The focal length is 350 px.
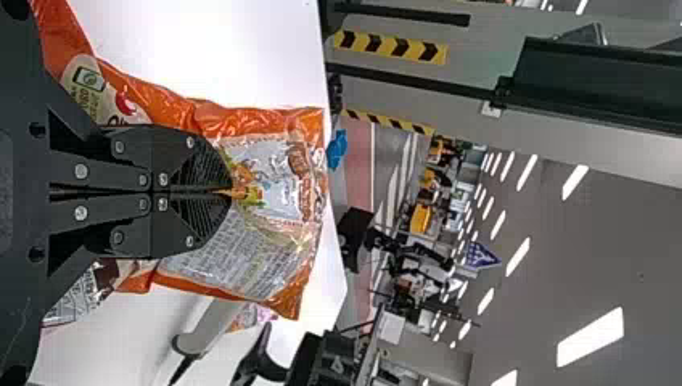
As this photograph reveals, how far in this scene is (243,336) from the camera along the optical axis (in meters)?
0.777

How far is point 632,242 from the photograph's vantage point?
10.358ft

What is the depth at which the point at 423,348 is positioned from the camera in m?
7.920

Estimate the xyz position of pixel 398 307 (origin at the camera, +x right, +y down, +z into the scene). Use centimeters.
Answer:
(140.9, 289.6, 863.5)

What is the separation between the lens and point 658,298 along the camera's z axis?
263.1cm

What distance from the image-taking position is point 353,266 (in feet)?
12.062

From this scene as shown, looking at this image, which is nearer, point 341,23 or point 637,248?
point 341,23

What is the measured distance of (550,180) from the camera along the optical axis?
589.4cm

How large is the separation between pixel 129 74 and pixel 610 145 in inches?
109.15

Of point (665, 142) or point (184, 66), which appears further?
point (665, 142)

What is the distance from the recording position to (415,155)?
8530 mm

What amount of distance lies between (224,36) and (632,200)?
4.209 meters

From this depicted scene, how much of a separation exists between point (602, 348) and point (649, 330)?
594 mm

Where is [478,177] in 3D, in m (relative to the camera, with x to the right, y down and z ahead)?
(4.732, -0.472, 12.005)

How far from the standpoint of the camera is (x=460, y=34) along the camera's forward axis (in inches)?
94.47

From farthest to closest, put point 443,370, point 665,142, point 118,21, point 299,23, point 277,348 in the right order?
point 443,370 > point 665,142 > point 277,348 > point 299,23 > point 118,21

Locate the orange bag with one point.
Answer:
(269,254)

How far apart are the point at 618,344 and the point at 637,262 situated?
0.722 meters
